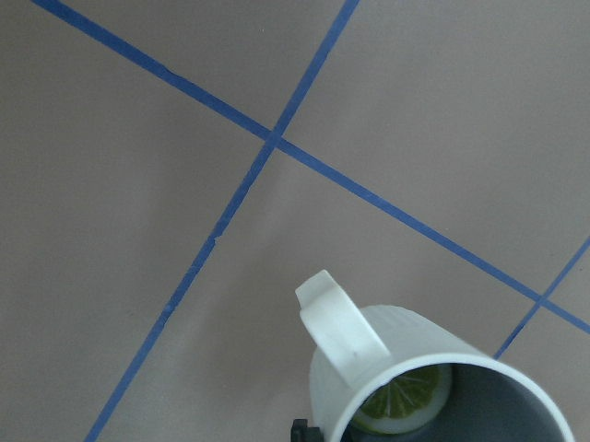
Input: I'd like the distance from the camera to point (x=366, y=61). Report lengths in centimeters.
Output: Around 36.1 centimeters.
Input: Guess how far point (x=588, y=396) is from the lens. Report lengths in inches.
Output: Roughly 24.6 inches from the viewpoint.
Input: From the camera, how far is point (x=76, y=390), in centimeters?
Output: 40.7 centimeters or so.
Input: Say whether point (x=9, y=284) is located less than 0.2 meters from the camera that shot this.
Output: no
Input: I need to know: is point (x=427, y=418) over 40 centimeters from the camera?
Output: no
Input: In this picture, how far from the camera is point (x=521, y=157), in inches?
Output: 17.2 inches, roughly.
